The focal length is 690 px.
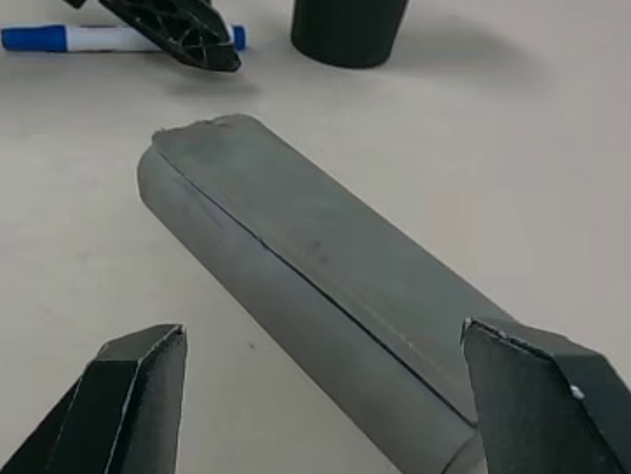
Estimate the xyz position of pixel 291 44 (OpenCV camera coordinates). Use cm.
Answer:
(-1.5, -11.3, 41.0)

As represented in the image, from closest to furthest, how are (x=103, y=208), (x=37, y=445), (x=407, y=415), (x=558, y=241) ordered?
(x=37, y=445) < (x=407, y=415) < (x=103, y=208) < (x=558, y=241)

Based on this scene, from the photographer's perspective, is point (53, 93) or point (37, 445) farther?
point (53, 93)

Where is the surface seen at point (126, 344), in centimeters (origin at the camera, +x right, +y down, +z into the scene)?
(-2.5, 1.4, 8.7)

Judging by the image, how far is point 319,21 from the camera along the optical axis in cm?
38.6

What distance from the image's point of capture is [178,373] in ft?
0.341

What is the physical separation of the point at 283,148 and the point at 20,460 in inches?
7.84

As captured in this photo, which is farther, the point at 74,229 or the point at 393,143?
the point at 393,143

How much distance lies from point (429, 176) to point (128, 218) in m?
0.139

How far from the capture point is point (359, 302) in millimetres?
196

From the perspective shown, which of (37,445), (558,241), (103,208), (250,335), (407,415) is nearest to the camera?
(37,445)

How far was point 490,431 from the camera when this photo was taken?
97mm

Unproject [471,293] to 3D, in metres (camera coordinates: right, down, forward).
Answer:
(0.046, 0.017, 0.211)

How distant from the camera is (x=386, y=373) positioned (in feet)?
0.615

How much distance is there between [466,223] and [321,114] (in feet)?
0.320

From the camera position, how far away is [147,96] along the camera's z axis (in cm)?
32.6

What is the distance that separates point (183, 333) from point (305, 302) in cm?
9.7

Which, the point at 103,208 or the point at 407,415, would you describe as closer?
the point at 407,415

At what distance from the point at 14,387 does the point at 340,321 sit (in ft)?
0.307

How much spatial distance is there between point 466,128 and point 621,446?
30.8 centimetres

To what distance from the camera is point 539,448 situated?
80 mm

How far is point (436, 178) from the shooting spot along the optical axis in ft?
1.042

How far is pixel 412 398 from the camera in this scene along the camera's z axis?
18.2 centimetres
